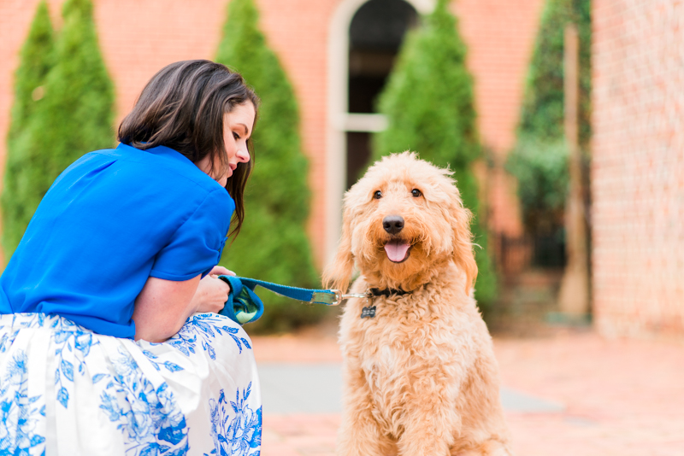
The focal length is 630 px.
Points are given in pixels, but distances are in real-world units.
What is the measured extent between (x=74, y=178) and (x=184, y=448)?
0.95m

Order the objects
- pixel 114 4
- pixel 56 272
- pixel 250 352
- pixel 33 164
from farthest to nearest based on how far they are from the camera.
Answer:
pixel 114 4 > pixel 33 164 > pixel 250 352 > pixel 56 272

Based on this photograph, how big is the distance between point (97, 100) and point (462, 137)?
4.58 meters

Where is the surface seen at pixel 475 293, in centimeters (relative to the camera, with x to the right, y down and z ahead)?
(165, 81, 772)

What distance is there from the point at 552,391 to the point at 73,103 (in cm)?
633

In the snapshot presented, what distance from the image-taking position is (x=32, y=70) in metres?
7.70

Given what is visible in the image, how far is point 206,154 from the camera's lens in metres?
2.17

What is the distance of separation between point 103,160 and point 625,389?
490cm

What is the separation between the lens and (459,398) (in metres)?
2.57

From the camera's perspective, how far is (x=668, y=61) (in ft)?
24.9

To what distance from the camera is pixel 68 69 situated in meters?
7.66

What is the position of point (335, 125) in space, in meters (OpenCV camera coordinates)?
(-0.10, -1.55, 9.52)

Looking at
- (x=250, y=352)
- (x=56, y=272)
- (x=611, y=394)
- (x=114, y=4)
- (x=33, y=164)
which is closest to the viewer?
(x=56, y=272)

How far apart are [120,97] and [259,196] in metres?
2.60

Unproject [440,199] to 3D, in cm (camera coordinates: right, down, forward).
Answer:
(42, -12, 265)

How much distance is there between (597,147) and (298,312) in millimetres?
4732

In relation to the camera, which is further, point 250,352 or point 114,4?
point 114,4

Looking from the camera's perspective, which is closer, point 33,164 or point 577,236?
point 33,164

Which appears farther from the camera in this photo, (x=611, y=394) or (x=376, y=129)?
(x=376, y=129)

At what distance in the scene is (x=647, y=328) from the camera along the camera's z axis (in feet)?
25.4

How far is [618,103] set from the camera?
27.6 feet

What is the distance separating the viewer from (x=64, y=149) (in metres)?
7.56

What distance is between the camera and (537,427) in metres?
4.16
